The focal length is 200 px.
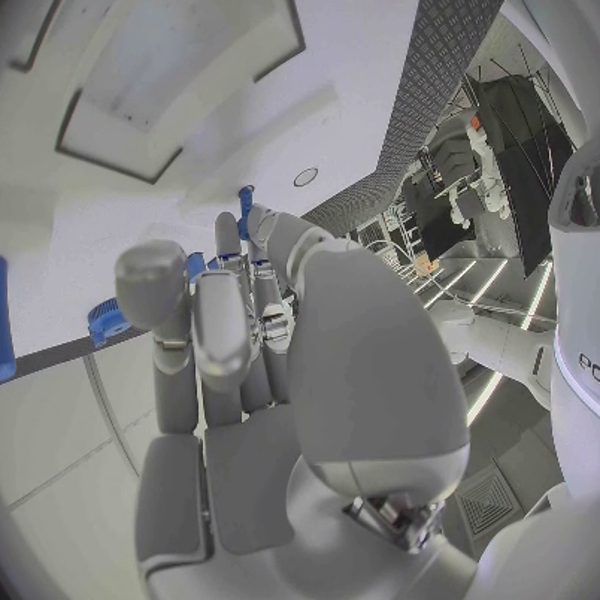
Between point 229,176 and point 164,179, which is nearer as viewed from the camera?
point 164,179

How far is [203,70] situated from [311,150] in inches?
3.76

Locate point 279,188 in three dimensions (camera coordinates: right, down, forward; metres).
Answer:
(-0.017, -0.072, 0.153)

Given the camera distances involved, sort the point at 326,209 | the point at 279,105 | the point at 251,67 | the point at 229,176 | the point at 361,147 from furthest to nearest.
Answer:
the point at 326,209
the point at 361,147
the point at 229,176
the point at 279,105
the point at 251,67

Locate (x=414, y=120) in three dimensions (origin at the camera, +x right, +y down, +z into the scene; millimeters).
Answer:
(110, -137, 142)

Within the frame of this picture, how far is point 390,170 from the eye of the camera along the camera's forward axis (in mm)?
258

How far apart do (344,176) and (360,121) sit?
7.8 cm

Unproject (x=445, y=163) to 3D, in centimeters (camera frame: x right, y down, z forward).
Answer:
(102.6, -75.7, 105.2)

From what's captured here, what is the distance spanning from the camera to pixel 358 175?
21.5cm

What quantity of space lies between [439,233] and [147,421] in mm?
3158

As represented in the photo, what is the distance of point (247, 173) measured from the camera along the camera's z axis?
0.111 m

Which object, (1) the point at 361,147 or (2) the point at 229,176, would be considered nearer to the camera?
(2) the point at 229,176

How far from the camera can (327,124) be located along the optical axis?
10.6 centimetres

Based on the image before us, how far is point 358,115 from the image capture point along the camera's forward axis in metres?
0.111

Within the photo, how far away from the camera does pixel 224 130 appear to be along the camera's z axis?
72 millimetres

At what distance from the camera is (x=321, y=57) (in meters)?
0.059

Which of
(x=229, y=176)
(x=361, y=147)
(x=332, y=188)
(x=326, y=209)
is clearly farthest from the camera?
(x=326, y=209)

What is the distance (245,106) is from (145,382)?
112.5 cm

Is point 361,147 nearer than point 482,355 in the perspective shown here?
Yes

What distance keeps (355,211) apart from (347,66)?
338mm

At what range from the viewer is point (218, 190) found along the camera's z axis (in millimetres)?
111

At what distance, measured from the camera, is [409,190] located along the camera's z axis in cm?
157.3

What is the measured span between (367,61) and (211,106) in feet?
0.267
